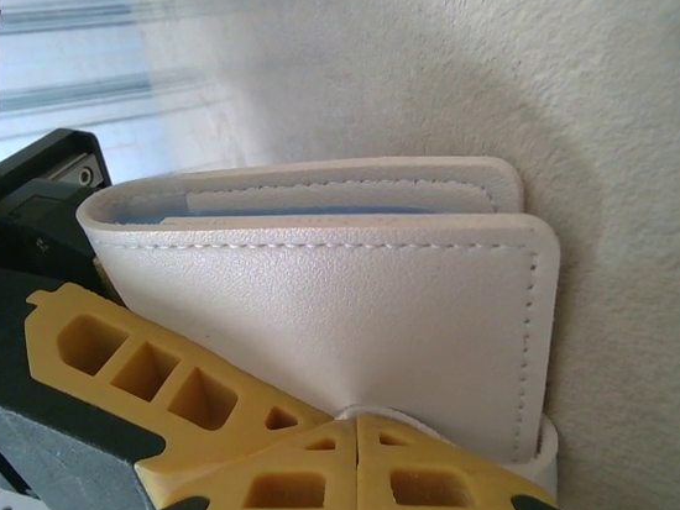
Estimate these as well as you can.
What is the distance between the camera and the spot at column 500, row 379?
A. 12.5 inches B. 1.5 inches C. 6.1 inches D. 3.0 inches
D. 3.0 inches
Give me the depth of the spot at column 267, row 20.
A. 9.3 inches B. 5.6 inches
B. 5.6 inches
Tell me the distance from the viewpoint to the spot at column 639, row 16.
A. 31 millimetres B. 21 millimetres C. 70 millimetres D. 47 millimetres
D. 47 millimetres
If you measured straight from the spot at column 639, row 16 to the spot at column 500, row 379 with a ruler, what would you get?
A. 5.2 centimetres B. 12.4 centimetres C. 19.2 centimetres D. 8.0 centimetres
A. 5.2 centimetres
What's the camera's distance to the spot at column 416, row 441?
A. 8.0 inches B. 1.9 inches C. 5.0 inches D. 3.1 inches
D. 3.1 inches
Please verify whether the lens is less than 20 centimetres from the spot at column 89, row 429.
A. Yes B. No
A. Yes
